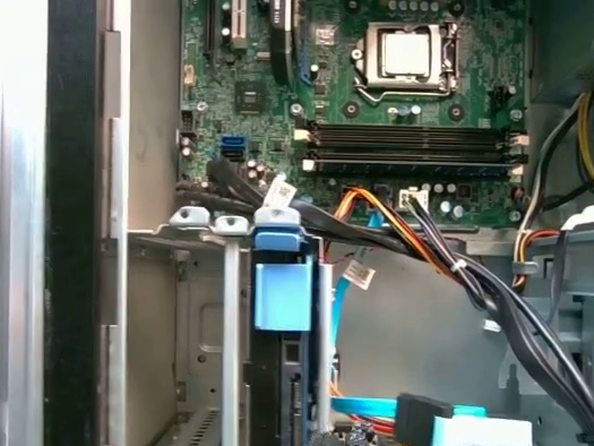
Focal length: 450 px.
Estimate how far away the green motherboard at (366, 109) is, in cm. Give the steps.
Real span ~ 24.3 cm
Edges: (181, 105), (524, 113)
Apparent span = sqrt((524 - 181)**2 + (113 - 105)**2) = 343 px
Distance from the camera = focal length * real span / apparent span = 450 * 24.3 / 343 = 31.9 cm
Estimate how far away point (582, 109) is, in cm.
30.3
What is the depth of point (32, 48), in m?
0.33
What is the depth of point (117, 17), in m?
0.16
